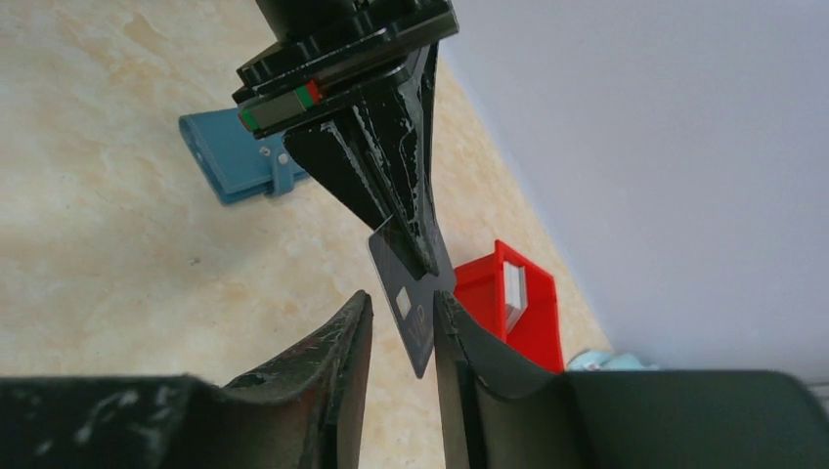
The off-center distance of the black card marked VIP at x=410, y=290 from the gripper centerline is 0.2 centimeters right.
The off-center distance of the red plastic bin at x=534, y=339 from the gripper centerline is 15.2 centimeters right.
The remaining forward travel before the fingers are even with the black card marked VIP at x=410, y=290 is 0.8 centimeters.
